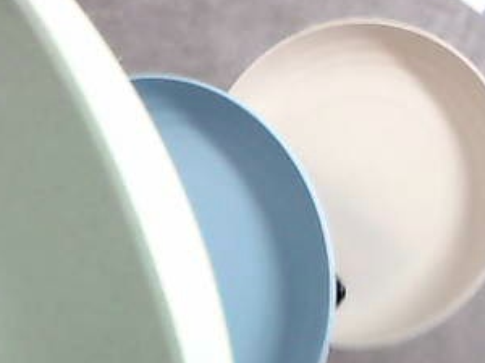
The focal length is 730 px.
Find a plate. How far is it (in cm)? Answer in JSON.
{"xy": [398, 129], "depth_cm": 46.0}
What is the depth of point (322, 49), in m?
0.470
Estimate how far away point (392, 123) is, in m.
0.461
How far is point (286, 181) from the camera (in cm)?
32.0
